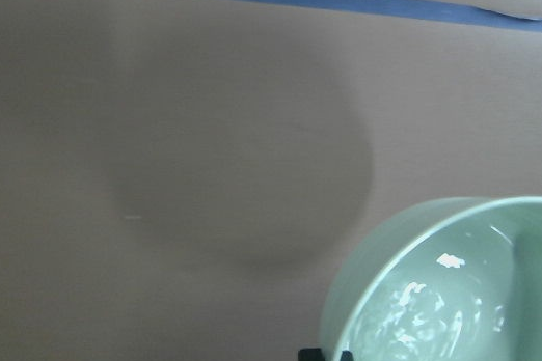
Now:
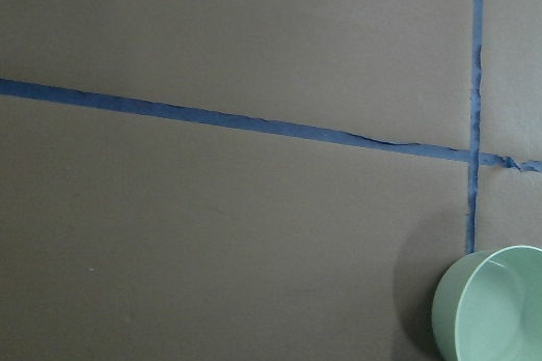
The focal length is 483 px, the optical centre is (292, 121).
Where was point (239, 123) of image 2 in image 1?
[327, 0]
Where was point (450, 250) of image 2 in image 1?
out of view
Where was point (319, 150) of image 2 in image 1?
[436, 35]
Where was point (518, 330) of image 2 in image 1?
out of view
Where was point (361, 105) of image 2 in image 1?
out of view
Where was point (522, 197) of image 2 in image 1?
out of view
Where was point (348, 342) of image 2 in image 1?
hidden
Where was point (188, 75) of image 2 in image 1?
out of view
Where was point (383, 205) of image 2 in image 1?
[516, 106]
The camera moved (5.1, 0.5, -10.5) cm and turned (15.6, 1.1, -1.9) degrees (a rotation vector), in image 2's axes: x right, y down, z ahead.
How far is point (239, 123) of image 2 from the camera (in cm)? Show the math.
In image 1: (327, 0)
Lens distortion: small
Corrected for the turn = (327, 0) rotated by (-15.6, -1.1, 1.9) degrees = (318, 135)
Disparity in x = 318 - 239 = 79 px
Pixels from centre = 318 - 292 = 26 px
Depth = (focal length · move right - pixels from centre · move ahead) / disparity = (483 · 5.1 - 26 · (-10.5)) / 79 = (2463.3 - (-273)) / 79 = 2736.3 / 79 = 34.6 cm
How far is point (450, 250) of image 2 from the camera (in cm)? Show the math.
In image 1: out of view, so can't triangulate
Estimated depth ≈ 39.1 cm
